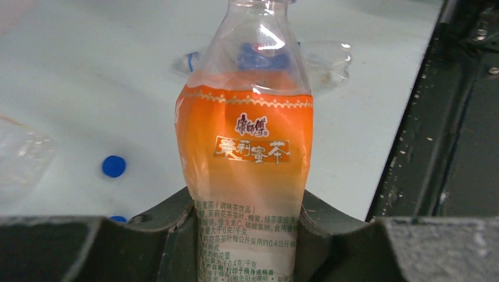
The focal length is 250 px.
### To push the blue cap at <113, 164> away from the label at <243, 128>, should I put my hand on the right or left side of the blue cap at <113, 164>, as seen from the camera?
right

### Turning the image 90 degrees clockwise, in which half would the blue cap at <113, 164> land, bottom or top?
top

